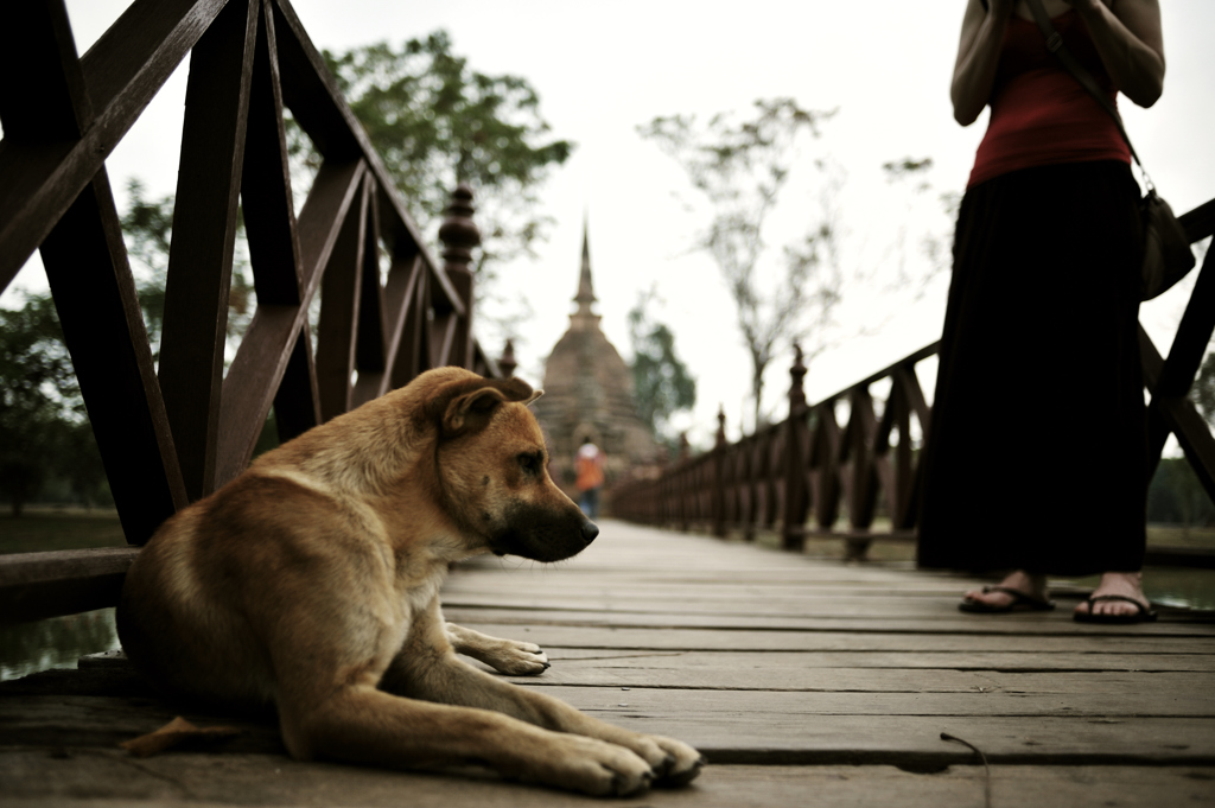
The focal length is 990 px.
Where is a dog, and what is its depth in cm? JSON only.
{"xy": [369, 592], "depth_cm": 124.5}
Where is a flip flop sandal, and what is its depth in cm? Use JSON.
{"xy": [1007, 608], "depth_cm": 217.8}
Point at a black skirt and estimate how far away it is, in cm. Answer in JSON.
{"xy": [1039, 381], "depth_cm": 209.9}
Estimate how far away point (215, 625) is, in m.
1.267
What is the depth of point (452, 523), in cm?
140.0
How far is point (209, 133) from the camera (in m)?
1.463
